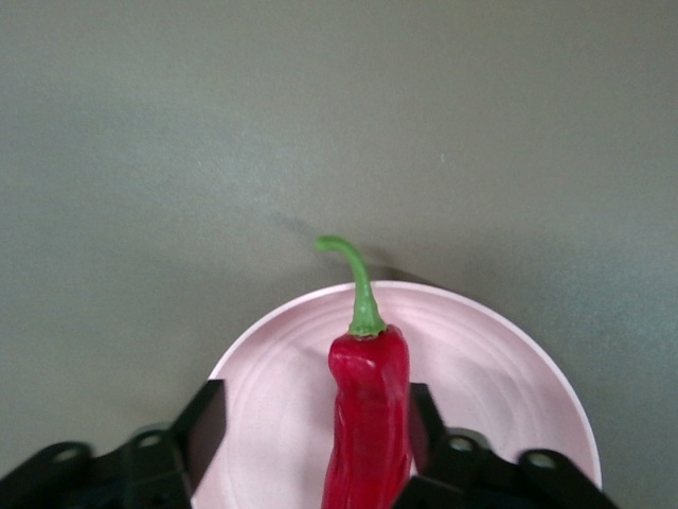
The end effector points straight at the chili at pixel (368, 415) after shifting 2.1 cm to the right and 0.5 cm down.
